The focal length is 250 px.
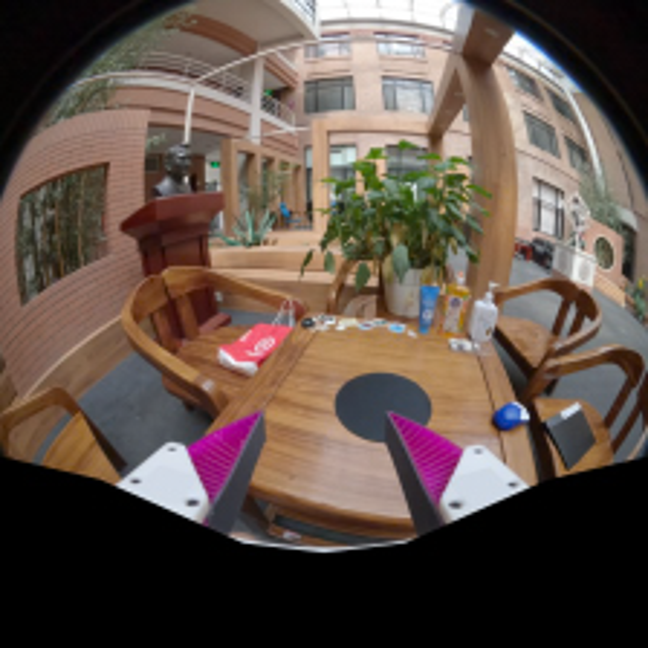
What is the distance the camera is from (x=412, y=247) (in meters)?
1.13

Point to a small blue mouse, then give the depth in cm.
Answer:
(510,418), 39.8 cm

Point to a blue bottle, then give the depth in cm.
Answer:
[429, 302], 75.3 cm

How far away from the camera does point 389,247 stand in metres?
1.11

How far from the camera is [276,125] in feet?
18.48

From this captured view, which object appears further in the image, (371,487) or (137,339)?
(137,339)

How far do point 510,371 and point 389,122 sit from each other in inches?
178.60

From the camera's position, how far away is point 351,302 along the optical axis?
4.895 feet

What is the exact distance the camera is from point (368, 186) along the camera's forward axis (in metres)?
1.04

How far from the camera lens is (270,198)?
593.0 centimetres

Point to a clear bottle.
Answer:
(484, 313)

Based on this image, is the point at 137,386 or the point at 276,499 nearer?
the point at 276,499

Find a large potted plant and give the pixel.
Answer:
(400, 209)

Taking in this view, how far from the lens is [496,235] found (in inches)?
55.98

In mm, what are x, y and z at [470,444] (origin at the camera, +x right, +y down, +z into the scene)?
(290, 240, 398)

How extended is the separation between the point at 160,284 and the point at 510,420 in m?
1.28

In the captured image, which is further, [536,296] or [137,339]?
[536,296]

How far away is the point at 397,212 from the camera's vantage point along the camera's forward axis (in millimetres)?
1007

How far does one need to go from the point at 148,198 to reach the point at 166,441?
18.087 feet

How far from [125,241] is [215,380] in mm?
1566

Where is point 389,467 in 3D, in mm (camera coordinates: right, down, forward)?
(113, 251, 379)

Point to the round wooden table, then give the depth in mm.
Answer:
(290, 406), 522 mm
